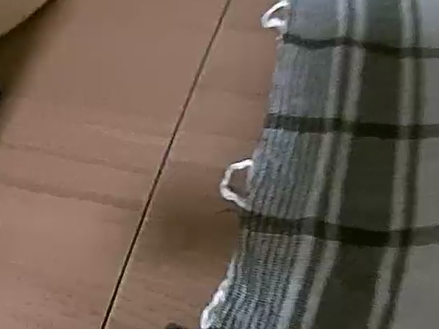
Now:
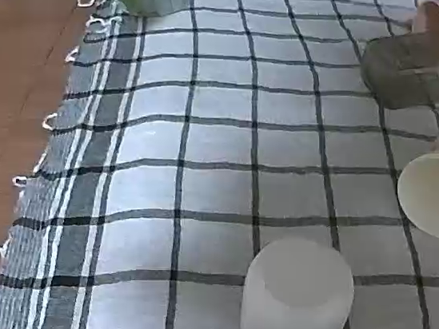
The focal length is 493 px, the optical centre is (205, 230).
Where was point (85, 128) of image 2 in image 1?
[323, 235]
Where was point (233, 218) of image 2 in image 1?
out of view
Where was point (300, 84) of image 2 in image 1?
out of view
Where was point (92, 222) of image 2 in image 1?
out of view
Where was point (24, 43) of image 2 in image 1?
out of view
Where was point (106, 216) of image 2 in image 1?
out of view
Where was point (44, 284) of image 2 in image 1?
out of view
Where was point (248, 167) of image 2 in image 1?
out of view
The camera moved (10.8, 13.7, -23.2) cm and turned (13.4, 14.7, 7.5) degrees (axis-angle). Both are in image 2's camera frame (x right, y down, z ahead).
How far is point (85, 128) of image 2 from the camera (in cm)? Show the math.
Same point in image 1: (323, 235)
Lens distortion: small
Corrected for the turn = (323, 235) rotated by (-13.4, -14.7, -7.5) degrees = (203, 344)
Disparity in y = 344 - 128 = 216 px
Pixels from centre = 344 - 230 = 114 px
Depth = (focal length * move down - pixels from centre * move ahead) / disparity = (493 * 13.7 - 114 * (-23.2)) / 216 = (6754.1 - (-2644.8)) / 216 = 9398.9 / 216 = 43.5 cm
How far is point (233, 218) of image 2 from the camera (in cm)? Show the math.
Same point in image 1: out of view, so can't triangulate
Estimated depth: about 37.1 cm
